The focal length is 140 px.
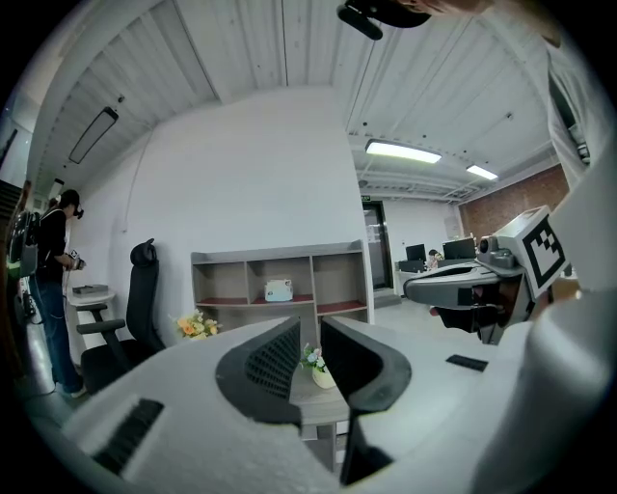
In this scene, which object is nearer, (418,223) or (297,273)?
(297,273)

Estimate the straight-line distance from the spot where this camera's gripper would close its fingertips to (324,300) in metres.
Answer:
0.71

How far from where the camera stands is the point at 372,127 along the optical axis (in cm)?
156.9

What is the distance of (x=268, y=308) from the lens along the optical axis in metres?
0.75

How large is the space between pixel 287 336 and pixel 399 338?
0.227 ft

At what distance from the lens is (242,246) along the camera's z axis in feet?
2.57

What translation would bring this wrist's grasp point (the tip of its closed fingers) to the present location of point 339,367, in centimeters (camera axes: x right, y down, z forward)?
(1.2, 2.5, -3.3)

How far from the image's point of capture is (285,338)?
8.7 centimetres

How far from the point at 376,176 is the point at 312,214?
2468 mm

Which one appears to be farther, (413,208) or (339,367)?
(413,208)

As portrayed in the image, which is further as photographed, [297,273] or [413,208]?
[413,208]

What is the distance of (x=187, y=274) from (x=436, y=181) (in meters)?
4.45

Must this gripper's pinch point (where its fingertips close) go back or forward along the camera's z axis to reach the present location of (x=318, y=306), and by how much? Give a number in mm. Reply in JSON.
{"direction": "forward", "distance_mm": 625}

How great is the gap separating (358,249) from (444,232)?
4.92 m

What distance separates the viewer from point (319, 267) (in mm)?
787

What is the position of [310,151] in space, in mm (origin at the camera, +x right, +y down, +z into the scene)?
(13, -624, 868)

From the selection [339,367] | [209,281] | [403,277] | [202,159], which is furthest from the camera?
[403,277]

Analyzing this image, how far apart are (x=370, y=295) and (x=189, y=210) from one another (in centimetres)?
125.4

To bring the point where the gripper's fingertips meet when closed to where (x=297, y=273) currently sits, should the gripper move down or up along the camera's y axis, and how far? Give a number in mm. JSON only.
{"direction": "down", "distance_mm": 98}

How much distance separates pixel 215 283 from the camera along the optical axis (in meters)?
0.76

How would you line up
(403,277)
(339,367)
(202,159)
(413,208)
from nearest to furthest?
1. (339,367)
2. (202,159)
3. (403,277)
4. (413,208)

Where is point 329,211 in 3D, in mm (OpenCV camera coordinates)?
(117, -198, 824)

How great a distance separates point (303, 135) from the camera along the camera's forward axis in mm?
884

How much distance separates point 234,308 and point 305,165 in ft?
3.15

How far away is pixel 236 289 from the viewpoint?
0.76 metres

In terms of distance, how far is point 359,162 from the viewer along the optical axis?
227.1 cm

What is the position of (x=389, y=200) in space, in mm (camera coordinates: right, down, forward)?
(2207, -1248, 3578)
